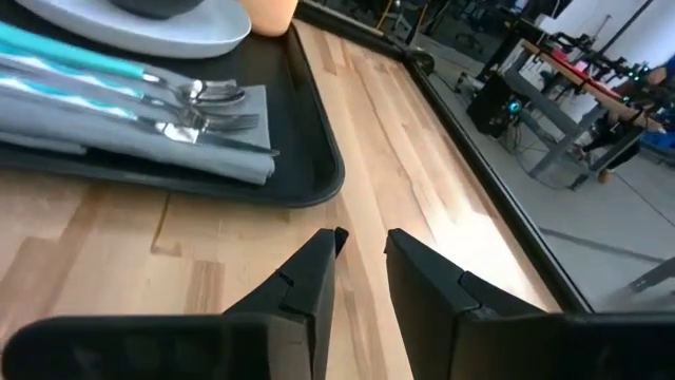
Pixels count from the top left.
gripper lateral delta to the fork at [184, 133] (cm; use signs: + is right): -12.4
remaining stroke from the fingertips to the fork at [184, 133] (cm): 15.9
